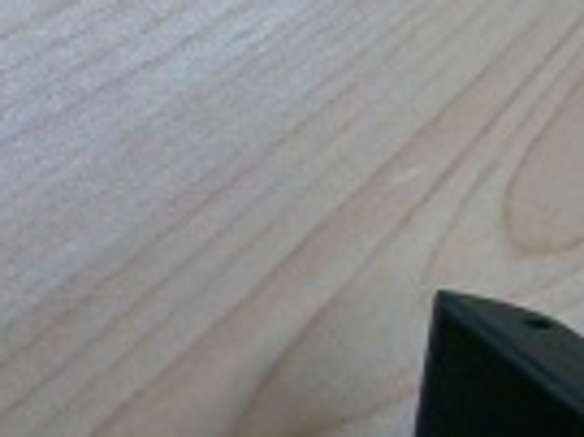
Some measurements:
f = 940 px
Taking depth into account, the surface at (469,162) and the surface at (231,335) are 1.7 inches apart.
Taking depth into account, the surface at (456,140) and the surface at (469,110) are 0.2 inches apart.
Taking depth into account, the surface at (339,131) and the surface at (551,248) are 1.3 inches apart.
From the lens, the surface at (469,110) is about 5.6 inches away.
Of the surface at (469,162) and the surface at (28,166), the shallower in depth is the surface at (28,166).
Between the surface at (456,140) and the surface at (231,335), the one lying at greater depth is the surface at (456,140).
